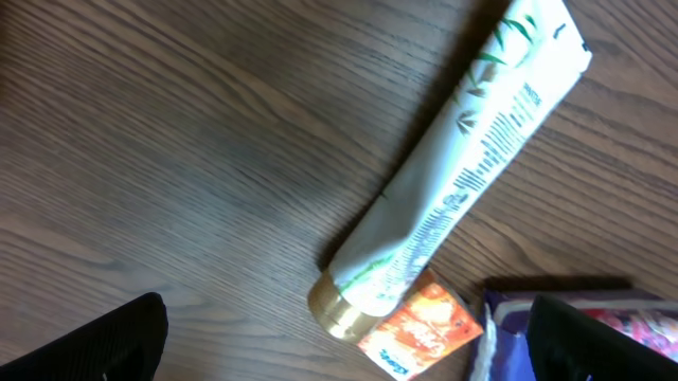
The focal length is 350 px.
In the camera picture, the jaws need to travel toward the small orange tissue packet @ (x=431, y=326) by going down.
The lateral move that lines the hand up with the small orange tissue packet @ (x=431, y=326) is 0.062 metres to the right.
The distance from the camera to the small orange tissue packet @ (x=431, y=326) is 0.231 metres.
